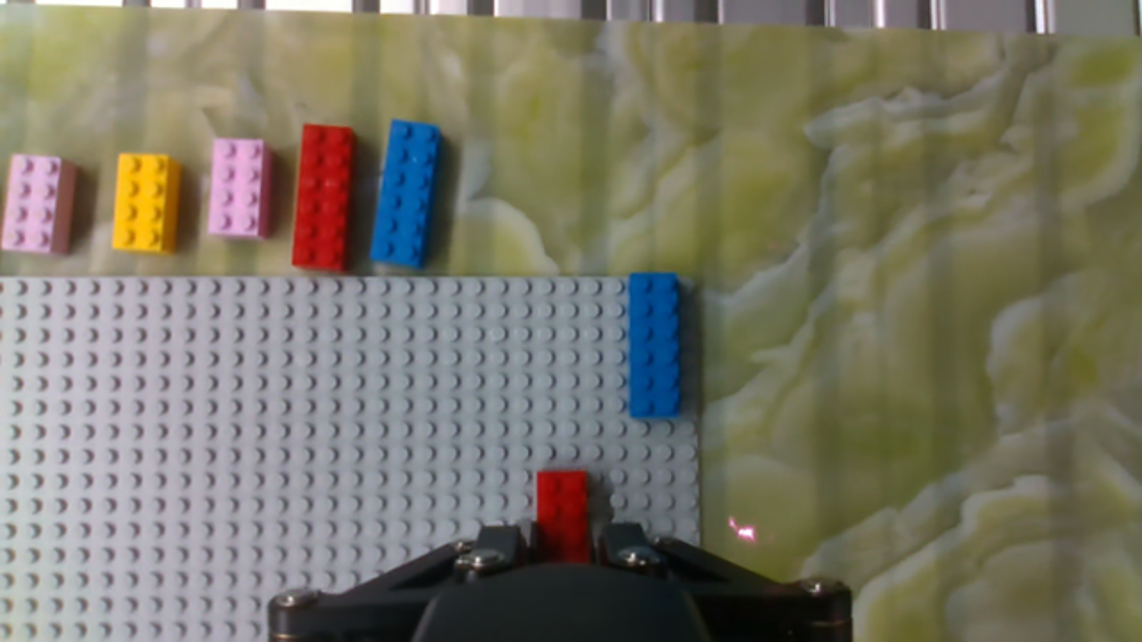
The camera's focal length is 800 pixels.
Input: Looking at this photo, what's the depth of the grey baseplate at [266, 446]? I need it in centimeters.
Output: 26.6 centimeters.
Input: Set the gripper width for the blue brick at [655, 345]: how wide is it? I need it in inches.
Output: 0.6 inches.
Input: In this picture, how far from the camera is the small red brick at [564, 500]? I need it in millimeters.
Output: 258 millimeters.
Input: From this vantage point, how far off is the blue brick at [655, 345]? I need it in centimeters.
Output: 26.4 centimeters.
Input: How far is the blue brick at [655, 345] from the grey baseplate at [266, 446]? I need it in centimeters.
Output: 13.2 centimeters.
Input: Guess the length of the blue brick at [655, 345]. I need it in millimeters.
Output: 47 millimeters.
